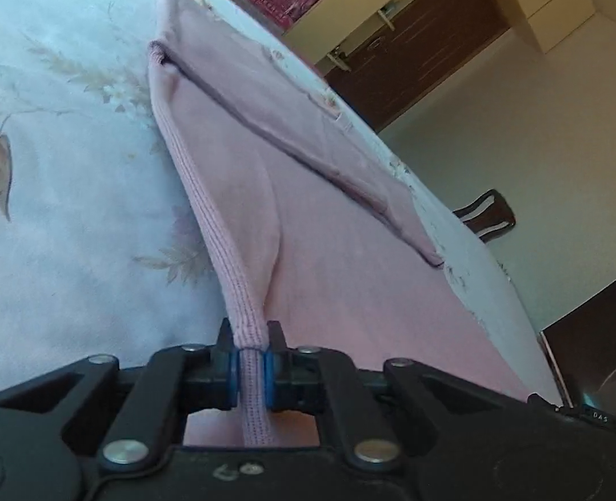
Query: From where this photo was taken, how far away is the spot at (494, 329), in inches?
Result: approx. 29.1in
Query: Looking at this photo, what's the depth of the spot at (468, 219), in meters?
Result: approx. 3.007m
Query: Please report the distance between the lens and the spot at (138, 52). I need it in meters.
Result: approx. 0.277m
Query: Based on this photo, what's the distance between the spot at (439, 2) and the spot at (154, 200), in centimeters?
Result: approx. 360.5cm
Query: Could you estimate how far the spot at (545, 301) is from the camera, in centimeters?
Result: approx. 235.7cm
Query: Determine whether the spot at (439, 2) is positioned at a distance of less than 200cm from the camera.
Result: no
